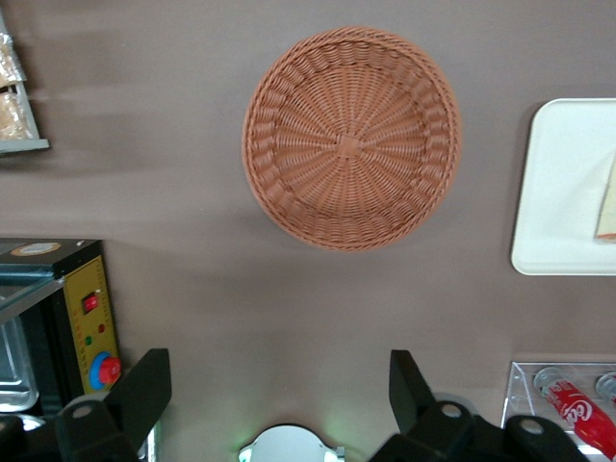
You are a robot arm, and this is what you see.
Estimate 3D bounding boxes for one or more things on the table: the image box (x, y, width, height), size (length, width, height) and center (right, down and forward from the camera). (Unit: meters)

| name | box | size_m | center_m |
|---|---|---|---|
| round wicker basket | [243, 27, 218, 224] | [0.283, 0.280, 0.058] | [0.057, -0.118, 0.527] |

